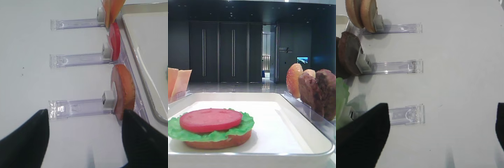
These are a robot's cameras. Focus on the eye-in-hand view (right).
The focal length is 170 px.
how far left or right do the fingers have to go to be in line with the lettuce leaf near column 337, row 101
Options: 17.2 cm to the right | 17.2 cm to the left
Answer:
17.2 cm to the left
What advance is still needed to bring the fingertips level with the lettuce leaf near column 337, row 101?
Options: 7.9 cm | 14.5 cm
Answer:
14.5 cm
